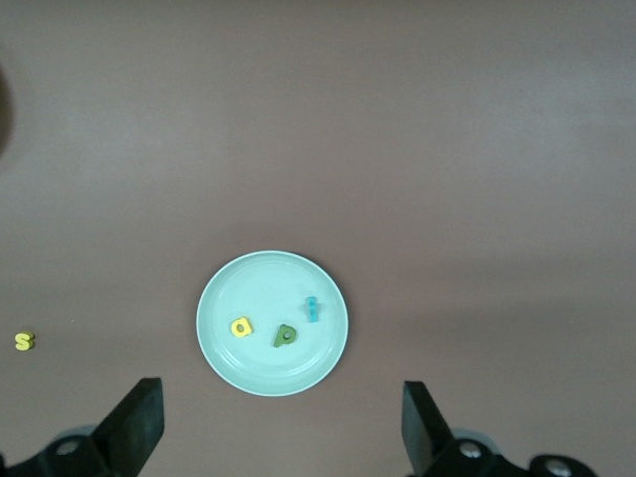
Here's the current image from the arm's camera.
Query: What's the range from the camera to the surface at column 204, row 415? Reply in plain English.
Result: It's roughly 57.4 centimeters from the lens.
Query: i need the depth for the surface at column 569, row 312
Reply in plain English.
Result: Roughly 55.1 centimeters.
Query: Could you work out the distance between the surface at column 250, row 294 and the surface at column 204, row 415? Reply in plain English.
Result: Looks like 19.3 centimeters.
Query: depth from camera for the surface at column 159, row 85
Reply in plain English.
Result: About 51.3 centimeters from the camera.
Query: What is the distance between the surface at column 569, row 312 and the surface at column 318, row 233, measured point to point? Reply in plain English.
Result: Best guess: 35.7 centimeters.
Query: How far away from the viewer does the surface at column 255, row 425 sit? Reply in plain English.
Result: It's about 57.5 centimeters away.
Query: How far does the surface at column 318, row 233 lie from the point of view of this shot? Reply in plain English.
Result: The depth is 53.8 centimeters.
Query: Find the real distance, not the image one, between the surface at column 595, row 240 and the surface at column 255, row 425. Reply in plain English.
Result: I'd say 52.9 centimeters.
